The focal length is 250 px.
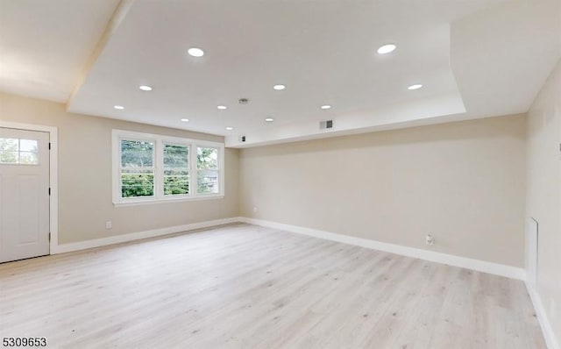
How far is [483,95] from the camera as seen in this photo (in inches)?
103

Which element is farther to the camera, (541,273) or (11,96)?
(11,96)

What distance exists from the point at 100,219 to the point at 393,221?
543 cm

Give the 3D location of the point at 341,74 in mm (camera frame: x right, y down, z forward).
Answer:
(665, -1096, 2682)

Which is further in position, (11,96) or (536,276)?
(11,96)

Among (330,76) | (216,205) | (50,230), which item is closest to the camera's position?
(330,76)

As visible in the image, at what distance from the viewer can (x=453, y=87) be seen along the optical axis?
121 inches

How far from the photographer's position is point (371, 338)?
2049 mm

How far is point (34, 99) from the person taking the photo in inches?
156

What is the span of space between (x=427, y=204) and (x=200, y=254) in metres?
3.86

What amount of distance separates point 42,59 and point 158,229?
3.71 m

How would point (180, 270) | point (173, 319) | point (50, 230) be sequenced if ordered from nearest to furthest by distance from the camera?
point (173, 319) → point (180, 270) → point (50, 230)

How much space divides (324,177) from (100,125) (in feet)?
14.9

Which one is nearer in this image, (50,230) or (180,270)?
(180,270)

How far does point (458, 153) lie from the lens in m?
3.75

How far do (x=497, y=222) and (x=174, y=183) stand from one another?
609cm

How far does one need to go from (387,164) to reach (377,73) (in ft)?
7.29

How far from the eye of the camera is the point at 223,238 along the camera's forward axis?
17.0 ft

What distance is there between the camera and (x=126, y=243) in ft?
15.8

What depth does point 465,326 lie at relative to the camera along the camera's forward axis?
221 cm

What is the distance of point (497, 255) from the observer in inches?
135

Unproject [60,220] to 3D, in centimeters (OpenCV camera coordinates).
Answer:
(-378, 79, 421)

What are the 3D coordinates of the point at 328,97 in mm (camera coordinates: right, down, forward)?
(680, -1091, 3494)
